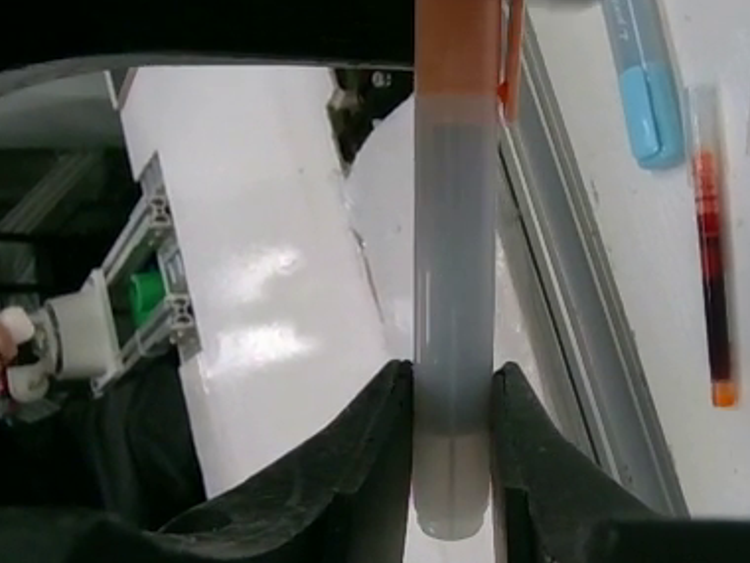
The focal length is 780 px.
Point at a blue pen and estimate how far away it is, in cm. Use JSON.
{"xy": [652, 87], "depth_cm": 34.6}
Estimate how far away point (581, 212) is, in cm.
40.3
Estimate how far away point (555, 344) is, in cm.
43.1
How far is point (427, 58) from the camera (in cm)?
12.1
